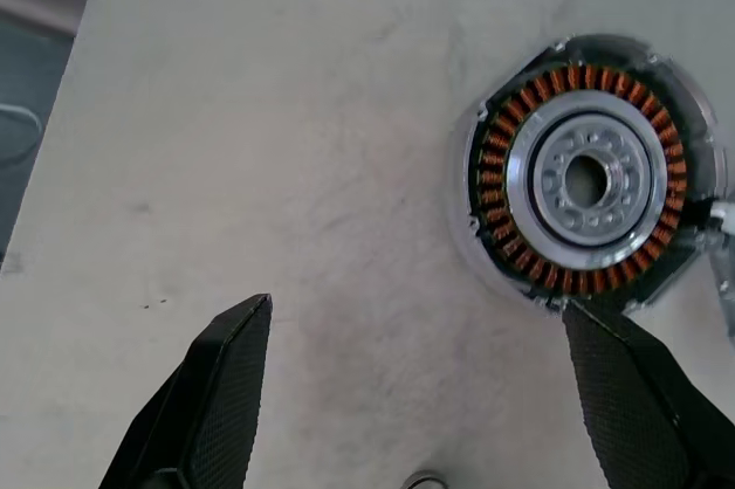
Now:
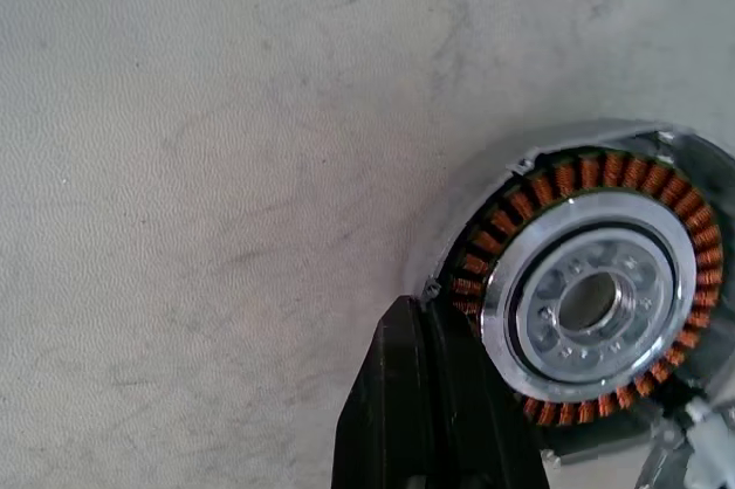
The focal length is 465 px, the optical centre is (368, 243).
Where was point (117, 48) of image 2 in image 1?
[236, 77]
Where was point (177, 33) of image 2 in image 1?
[271, 61]
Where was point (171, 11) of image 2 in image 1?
[266, 48]
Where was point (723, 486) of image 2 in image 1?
out of view
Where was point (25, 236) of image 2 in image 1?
[190, 208]
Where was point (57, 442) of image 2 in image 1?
hidden
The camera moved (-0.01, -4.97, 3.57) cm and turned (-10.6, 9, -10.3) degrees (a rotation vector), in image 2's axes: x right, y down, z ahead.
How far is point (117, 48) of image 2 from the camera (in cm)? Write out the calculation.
Same point in image 1: (236, 77)
Lens distortion: small
Corrected for the turn = (236, 77) rotated by (10.6, -9, 10.3) degrees = (182, -74)
Parallax in y = -74 - 48 = -122 px
Pixels from centre = -74 - 243 = -317 px
Depth = (focal length × move down - pixels from centre × move ahead) / parallax = (465 × (-4.97) - (-317) × 3.57) / (-122) = (-2311.05 - (-1131.69)) / (-122) = -1179.36 / (-122) = 9.7 cm
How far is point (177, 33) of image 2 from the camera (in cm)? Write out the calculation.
Same point in image 1: (271, 61)
Lens distortion: small
Corrected for the turn = (271, 61) rotated by (10.6, -9, 10.3) degrees = (226, -83)
Parallax in y = -83 - 33 = -116 px
Pixels from centre = -83 - 243 = -326 px
Depth = (focal length × move down - pixels from centre × move ahead) / parallax = (465 × (-4.97) - (-326) × 3.57) / (-116) = (-2311.05 - (-1163.82)) / (-116) = -1147.23 / (-116) = 9.9 cm
